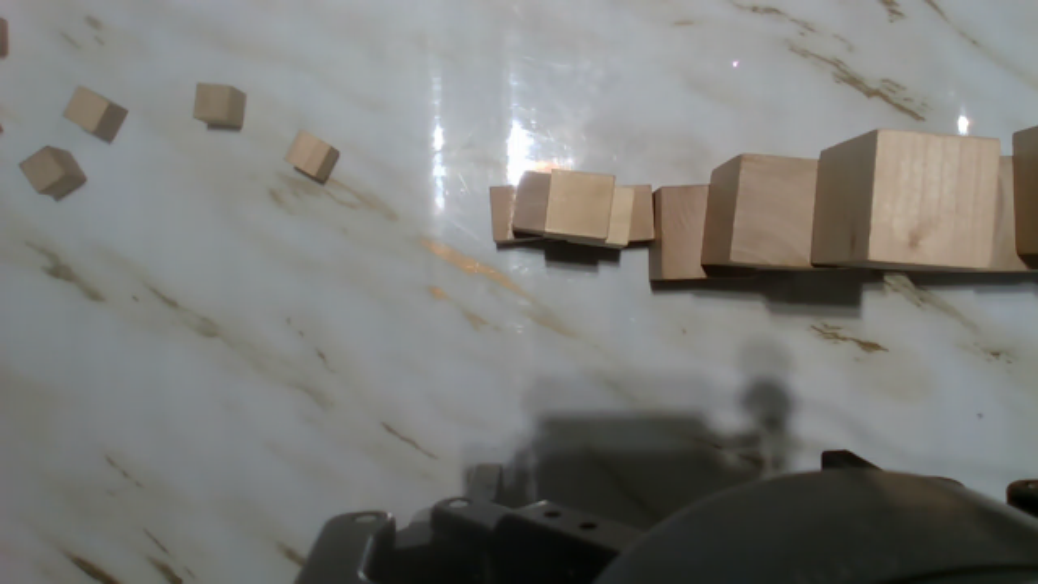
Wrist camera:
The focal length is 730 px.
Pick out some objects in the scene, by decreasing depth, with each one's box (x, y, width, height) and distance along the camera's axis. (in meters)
- wooden cube: [63, 86, 65, 57], 0.413 m
- wooden cube: [193, 83, 54, 45], 0.409 m
- wooden cube: [285, 130, 54, 53], 0.409 m
- wooden cube: [19, 146, 67, 55], 0.408 m
- wooden cube: [490, 185, 50, 60], 0.400 m
- wooden cube: [629, 185, 26, 58], 0.395 m
- wooden cube: [988, 156, 40, 117], 0.379 m
- wooden cube: [649, 185, 60, 96], 0.376 m
- wooden cube: [602, 187, 32, 61], 0.360 m
- wooden cube: [513, 169, 102, 76], 0.338 m
- wooden cube: [702, 154, 115, 115], 0.324 m
- wooden cube: [811, 130, 190, 139], 0.276 m

